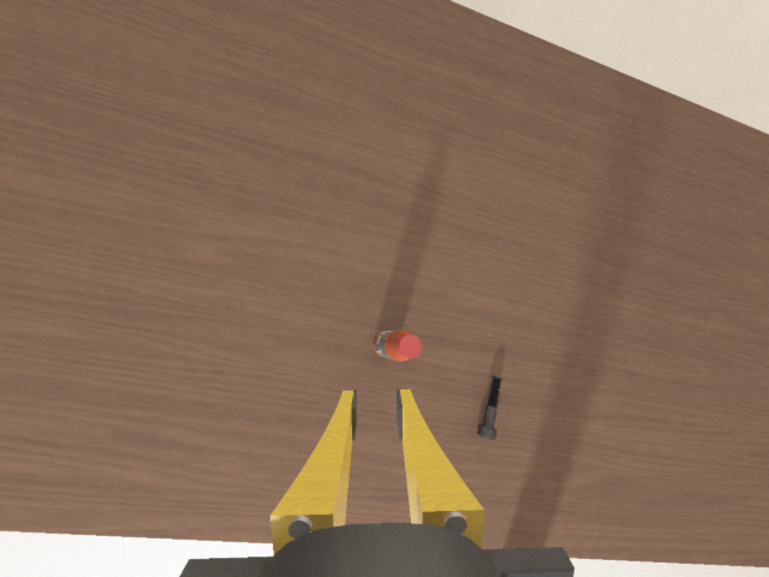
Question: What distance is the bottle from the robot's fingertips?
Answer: 11.5 inches

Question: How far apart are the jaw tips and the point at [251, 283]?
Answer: 17.0 inches

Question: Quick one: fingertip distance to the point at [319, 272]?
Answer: 16.7 inches

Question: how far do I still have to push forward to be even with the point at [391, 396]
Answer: 14.7 inches

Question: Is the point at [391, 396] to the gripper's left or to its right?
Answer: right

